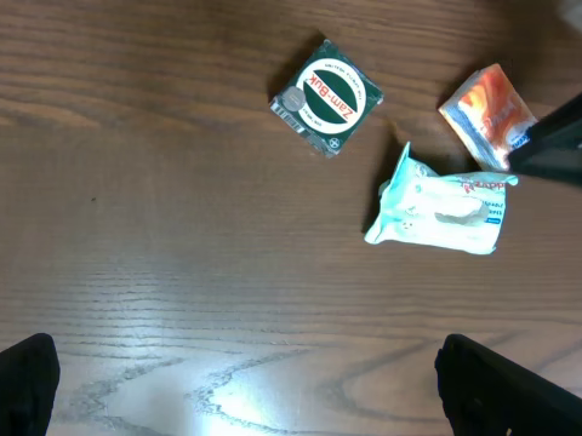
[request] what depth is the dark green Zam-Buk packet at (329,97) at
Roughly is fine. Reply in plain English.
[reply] Looks like 30 centimetres.
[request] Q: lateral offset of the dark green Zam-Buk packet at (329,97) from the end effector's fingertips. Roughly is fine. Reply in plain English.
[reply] It's 6 centimetres right.
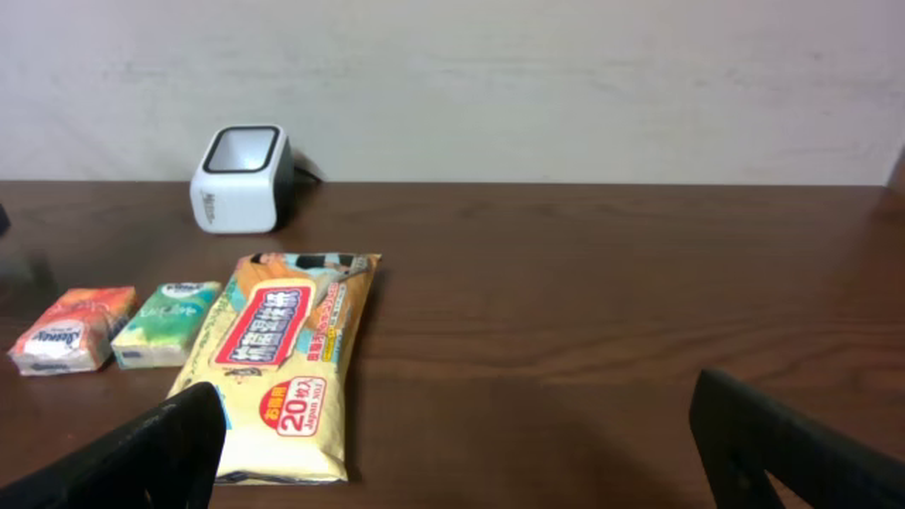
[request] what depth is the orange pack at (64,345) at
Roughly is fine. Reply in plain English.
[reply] Looks like 31 centimetres.
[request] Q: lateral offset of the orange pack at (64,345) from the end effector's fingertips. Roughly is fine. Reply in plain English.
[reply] It's 26 centimetres left.
